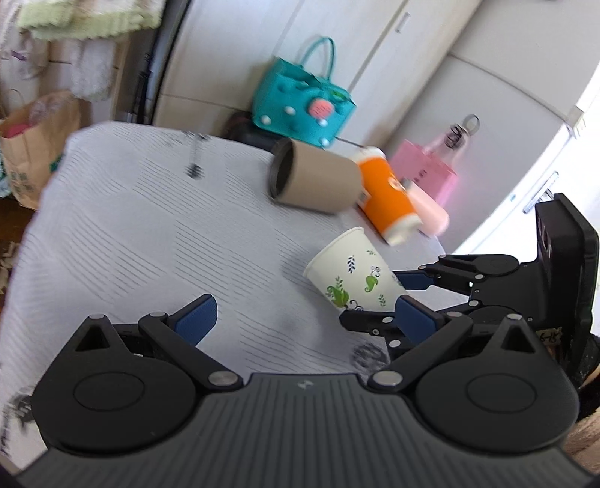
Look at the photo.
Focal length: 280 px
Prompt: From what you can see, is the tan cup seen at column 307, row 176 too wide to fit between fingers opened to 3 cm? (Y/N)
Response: Y

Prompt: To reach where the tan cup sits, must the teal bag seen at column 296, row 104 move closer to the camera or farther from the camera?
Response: closer

